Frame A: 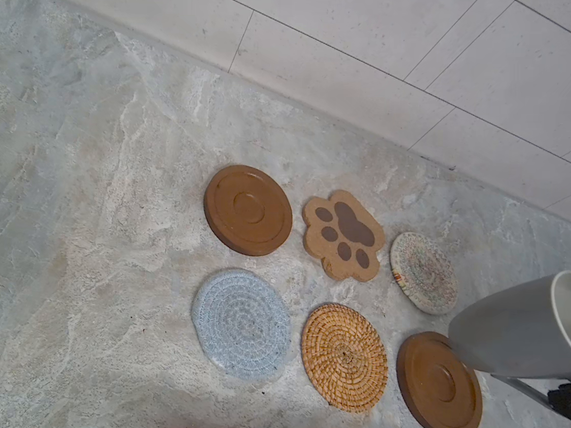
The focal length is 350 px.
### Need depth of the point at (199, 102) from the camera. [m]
roughly 0.465 metres

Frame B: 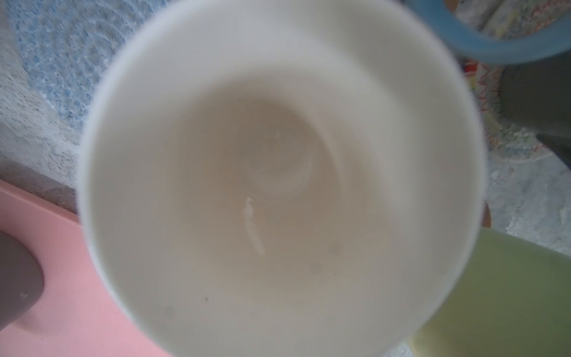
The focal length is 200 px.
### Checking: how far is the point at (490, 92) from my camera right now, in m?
roughly 0.132 metres

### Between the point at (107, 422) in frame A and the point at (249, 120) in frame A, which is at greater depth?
the point at (249, 120) in frame A

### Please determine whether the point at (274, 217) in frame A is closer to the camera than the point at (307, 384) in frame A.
no

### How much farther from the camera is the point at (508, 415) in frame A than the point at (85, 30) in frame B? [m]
0.362 metres

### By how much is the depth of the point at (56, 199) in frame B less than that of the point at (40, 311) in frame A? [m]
0.104 metres

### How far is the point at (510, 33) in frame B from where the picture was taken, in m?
roughly 0.124 metres

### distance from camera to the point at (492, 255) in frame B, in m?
roughly 0.088 metres

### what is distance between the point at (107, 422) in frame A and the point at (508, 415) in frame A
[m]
roughly 0.475 metres

